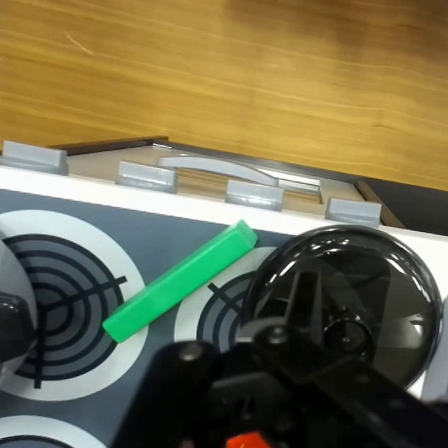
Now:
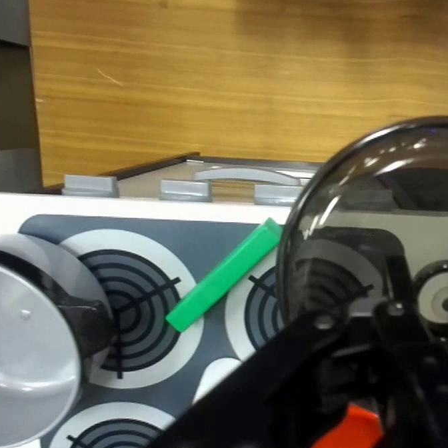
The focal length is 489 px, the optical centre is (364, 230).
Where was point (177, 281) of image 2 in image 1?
[122, 281]
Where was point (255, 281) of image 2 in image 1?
[215, 291]
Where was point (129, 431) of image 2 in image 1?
out of view
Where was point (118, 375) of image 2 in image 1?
[35, 383]
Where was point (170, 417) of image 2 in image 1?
[93, 439]
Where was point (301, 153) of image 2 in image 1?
[278, 152]
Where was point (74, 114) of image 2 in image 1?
[33, 78]
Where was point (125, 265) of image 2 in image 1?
[61, 255]
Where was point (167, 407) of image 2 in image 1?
[90, 426]
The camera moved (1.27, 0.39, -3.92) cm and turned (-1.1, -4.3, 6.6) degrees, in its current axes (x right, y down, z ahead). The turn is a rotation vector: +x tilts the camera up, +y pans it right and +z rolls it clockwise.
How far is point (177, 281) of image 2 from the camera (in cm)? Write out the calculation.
Same point in image 1: (122, 281)
Lens distortion: small
With the camera's turn undone = (122, 281) rotated by (1.1, 4.3, -6.6) degrees = (173, 294)
Shift in y = 294 - 281 = 13 px
Pixels from centre = 294 - 230 = 64 px
Depth = (focal length * move down - pixels from centre * move ahead) / shift = (489 * 0.39 - 64 * (-3.92)) / 13 = (190.71 - (-250.88)) / 13 = 441.59 / 13 = 34.0 cm
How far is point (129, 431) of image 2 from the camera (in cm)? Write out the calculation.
Same point in image 1: out of view, so can't triangulate
Depth ~ 36.4 cm
